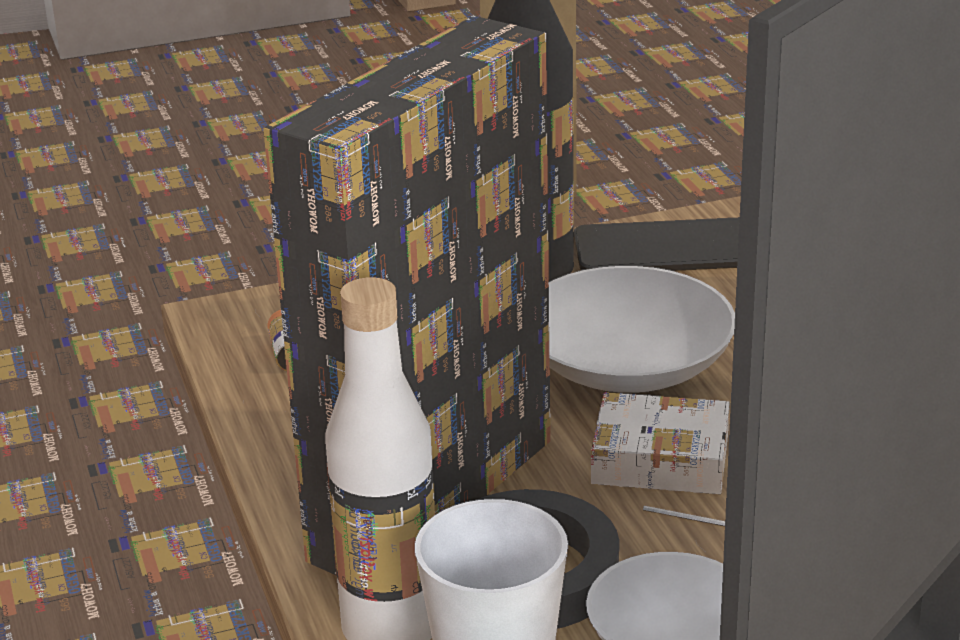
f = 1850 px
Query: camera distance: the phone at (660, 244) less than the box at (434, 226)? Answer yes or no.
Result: No.
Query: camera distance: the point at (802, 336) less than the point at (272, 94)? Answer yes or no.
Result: Yes.
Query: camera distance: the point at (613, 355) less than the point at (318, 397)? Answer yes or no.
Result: No.
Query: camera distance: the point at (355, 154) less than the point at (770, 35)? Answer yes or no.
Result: No.
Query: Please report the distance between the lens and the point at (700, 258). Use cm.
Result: 148.9 cm.
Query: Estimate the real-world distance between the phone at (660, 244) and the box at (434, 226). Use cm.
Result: 45.6 cm.
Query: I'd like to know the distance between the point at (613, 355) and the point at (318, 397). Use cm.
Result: 33.9 cm.
